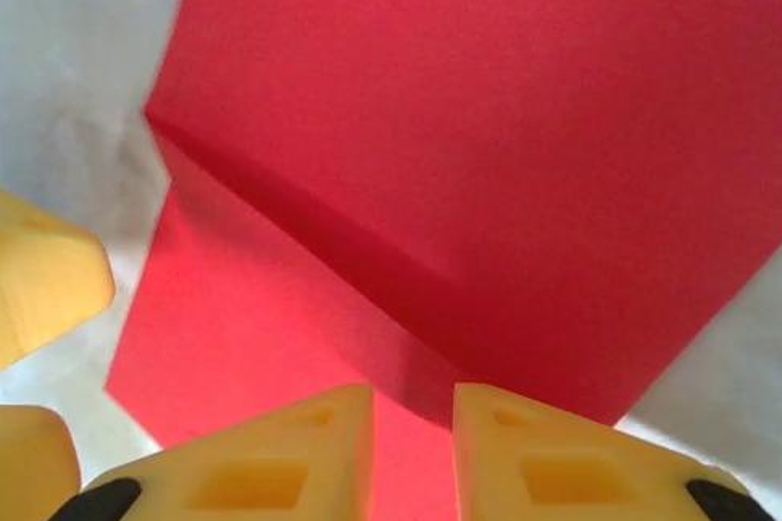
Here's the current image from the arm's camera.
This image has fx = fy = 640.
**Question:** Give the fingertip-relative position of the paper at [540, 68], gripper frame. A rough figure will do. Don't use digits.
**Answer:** Right two centimetres / up five centimetres / forward two centimetres.

